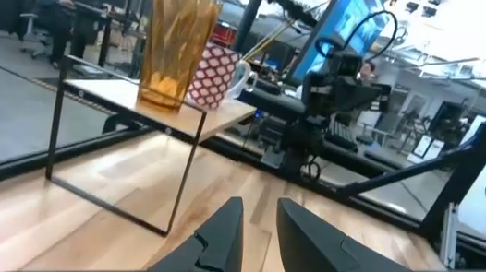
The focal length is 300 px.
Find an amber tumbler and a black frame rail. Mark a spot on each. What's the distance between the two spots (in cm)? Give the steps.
Amber tumbler: pixel (185, 16), depth: about 36.4 cm
Black frame rail: pixel (125, 112), depth: about 39.5 cm
Offset across the image: about 14.2 cm
Depth offset = 39.5 - 36.4 = 3.1 cm
Total distance = sqrt(offset across the image^2 + depth offset^2) = sqrt(14.2^2 + 3.1^2) = 14.5 cm
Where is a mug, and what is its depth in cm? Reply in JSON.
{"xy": [213, 88], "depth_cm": 55.3}
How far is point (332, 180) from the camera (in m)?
0.849
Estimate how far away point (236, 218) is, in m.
0.086
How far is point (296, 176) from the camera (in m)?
0.809
